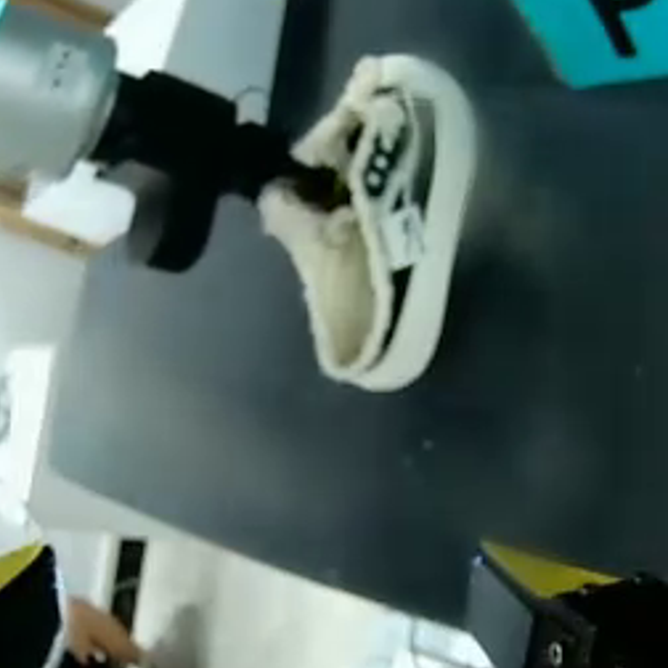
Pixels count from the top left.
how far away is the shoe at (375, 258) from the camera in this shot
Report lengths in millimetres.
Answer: The shoe at (375, 258) sits about 333 mm away.
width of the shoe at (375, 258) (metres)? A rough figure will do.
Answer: It's about 0.14 m across.
